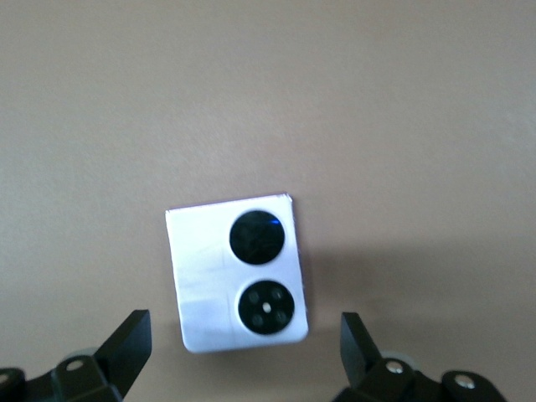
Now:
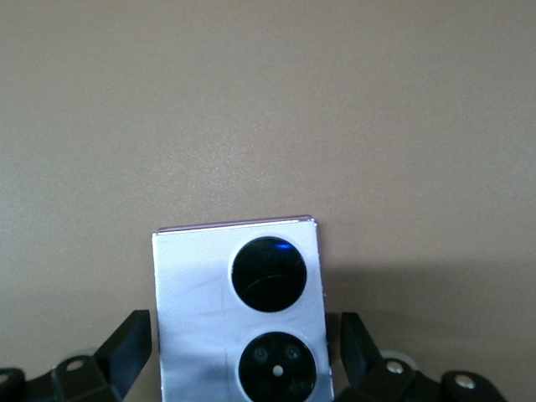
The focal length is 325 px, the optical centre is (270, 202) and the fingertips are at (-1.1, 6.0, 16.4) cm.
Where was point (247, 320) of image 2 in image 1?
[242, 273]
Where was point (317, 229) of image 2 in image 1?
[293, 203]
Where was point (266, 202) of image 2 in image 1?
[253, 184]
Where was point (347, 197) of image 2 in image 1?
[315, 177]
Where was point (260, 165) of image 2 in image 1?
[246, 155]
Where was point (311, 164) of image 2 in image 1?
[286, 152]
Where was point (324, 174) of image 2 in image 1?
[297, 160]
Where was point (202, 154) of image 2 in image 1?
[200, 147]
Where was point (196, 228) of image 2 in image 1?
[199, 205]
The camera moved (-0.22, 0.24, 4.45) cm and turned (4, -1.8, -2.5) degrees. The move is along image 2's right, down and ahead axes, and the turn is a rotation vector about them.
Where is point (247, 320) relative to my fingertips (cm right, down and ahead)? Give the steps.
Match in image 1: (242, 273)
Lens distortion: small
With the camera's turn undone = (242, 273) rotated by (-4, 1.8, 2.5) degrees = (248, 296)
Disparity in y = 296 - 320 = -24 px
Pixels from centre = 296 - 202 = 94 px
Depth = (focal length * move down - pixels from centre * move ahead) / disparity = (325 * 0.24 - 94 * 4.45) / (-24) = (78 - 418.3) / (-24) = -340.3 / (-24) = 14.2 cm
Right of the camera = (x - centre x) * depth / focal length = (247 - 270) * 14.2 / 325 = -1.0 cm
Down from the camera = (y - centre y) * depth / focal length = (320 - 202) * 14.2 / 325 = 5.2 cm
Offset = (right, down, depth) - fingertips = (-1.0, 5.2, 14.2) - (-1.1, 6.0, 16.4) = (0.1, -0.8, -2.2) cm
Between the fingers? maybe
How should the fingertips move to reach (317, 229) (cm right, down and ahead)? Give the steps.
Match in image 1: (293, 203)
Lens distortion: small
With the camera's turn undone = (293, 203) rotated by (-4, 1.8, 2.5) degrees = (303, 227)
Disparity in x = 303 - 317 = -14 px
Pixels from centre = 303 - 270 = 33 px
Depth = (focal length * move right - pixels from centre * move ahead) / disparity = (325 * (-0.22) - 33 * 4.45) / (-14) = (-71.5 - 146.85) / (-14) = -218.35 / (-14) = 15.6 cm
Right of the camera = (x - centre x) * depth / focal length = (317 - 270) * 15.6 / 325 = 2.3 cm
Down from the camera = (y - centre y) * depth / focal length = (229 - 202) * 15.6 / 325 = 1.3 cm
Offset = (right, down, depth) - fingertips = (2.3, 1.3, 15.6) - (-1.1, 6.0, 16.4) = (3.4, -4.7, -0.8) cm
Between the fingers? no
